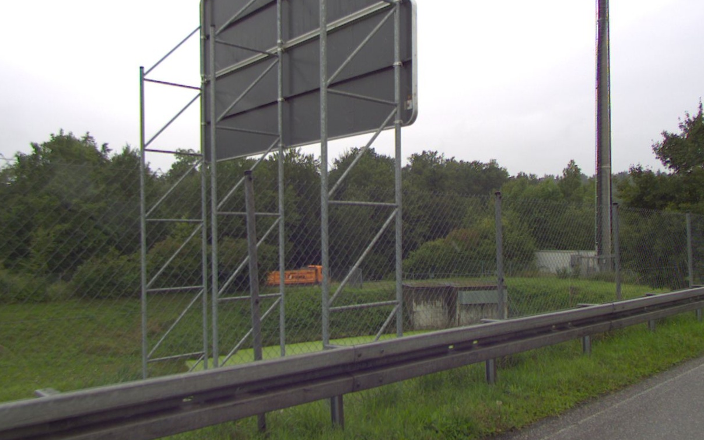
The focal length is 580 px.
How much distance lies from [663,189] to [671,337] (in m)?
18.9

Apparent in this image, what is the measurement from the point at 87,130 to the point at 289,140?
228 feet

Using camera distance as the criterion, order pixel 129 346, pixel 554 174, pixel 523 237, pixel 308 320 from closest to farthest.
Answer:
pixel 129 346
pixel 308 320
pixel 523 237
pixel 554 174

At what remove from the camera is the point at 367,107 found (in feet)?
21.3

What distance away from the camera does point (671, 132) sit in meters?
25.8

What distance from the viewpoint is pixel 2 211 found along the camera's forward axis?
191 ft

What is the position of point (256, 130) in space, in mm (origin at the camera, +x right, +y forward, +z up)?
(-1362, 8155, 1215)

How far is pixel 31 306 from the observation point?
36.3m

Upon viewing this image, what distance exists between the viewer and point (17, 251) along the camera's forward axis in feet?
188

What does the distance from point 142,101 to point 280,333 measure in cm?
3521

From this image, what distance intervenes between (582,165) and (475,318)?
131 feet

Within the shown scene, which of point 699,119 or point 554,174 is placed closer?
point 699,119

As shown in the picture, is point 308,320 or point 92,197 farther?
point 92,197

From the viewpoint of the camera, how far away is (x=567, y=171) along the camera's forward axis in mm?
79307

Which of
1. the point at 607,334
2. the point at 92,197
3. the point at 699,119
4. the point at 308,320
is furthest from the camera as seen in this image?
the point at 92,197

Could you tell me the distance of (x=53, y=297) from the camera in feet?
124

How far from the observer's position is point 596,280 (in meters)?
53.5

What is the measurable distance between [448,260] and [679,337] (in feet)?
171

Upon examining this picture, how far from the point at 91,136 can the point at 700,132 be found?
64243 mm

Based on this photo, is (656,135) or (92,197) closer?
(656,135)

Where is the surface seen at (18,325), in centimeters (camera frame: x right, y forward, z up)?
(-2001, 3398, -607)

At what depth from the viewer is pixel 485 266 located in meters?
58.7

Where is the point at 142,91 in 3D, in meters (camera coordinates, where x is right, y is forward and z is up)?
(-3.06, 8.36, 1.79)
